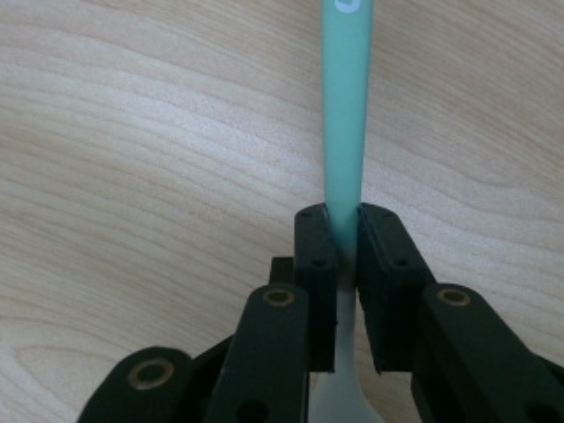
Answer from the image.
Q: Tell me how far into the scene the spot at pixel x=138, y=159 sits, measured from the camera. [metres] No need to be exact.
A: Approximately 0.15m.
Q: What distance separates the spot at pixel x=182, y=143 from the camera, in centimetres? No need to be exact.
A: Its depth is about 15cm.
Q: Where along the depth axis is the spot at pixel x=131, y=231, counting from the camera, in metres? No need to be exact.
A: I'd say 0.14m.
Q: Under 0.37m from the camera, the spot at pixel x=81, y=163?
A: Yes
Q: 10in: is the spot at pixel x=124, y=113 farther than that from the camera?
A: No
